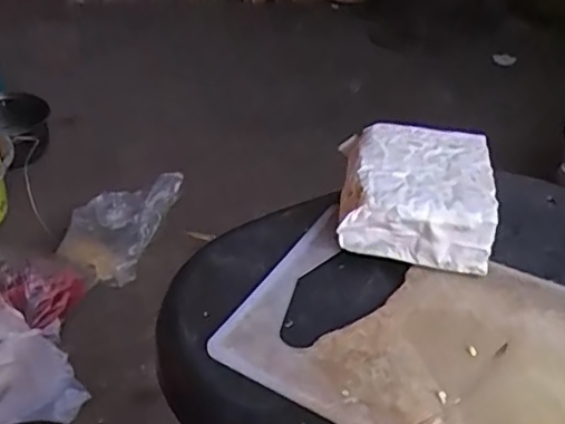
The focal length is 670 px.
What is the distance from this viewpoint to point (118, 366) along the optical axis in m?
0.937

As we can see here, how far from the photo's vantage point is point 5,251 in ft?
3.210

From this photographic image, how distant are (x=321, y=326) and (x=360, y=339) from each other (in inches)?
0.77

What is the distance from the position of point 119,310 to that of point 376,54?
958 millimetres

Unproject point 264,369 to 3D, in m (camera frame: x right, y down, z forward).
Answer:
(-0.008, 0.072, 0.306)

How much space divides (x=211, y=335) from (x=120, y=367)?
66.7 cm

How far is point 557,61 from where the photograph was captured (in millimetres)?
1904

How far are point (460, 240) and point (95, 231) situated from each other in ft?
2.405

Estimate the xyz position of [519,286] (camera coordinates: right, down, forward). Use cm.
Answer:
(12.7, 4.0, 36.6)

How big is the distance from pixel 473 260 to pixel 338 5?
5.840 ft

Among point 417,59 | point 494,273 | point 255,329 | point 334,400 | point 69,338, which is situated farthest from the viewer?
point 417,59

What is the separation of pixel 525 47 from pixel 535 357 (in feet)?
5.248

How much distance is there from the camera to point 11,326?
2.779 ft

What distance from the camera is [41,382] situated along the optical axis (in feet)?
2.576

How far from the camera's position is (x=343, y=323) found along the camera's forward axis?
0.335 m

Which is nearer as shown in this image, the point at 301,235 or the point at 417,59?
the point at 301,235

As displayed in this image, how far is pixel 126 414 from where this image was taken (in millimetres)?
864

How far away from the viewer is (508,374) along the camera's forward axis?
1.034ft

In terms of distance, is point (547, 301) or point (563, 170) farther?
point (563, 170)

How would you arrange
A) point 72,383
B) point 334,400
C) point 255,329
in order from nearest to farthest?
1. point 334,400
2. point 255,329
3. point 72,383

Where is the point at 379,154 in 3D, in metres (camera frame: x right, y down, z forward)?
(0.055, -0.033, 0.387)

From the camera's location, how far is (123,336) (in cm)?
96.5

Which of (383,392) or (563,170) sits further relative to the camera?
(563,170)
